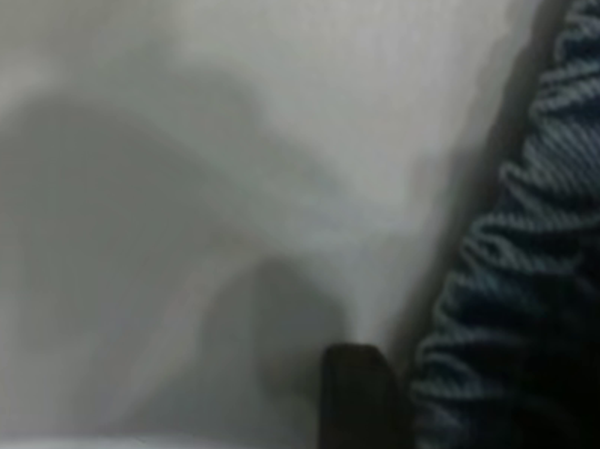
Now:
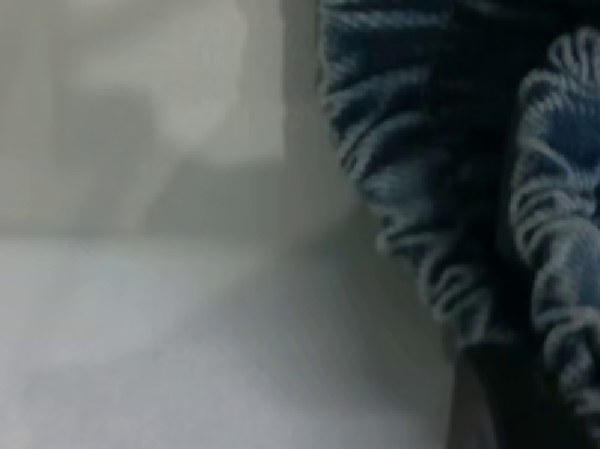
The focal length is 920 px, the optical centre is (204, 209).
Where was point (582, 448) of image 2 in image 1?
on the gripper
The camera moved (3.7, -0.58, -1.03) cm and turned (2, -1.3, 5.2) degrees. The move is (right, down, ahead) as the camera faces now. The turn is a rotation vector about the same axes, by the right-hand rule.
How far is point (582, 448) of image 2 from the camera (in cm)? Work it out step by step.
Match in image 1: it moves with the camera, so can't triangulate
Estimated depth ~ 9.8 cm
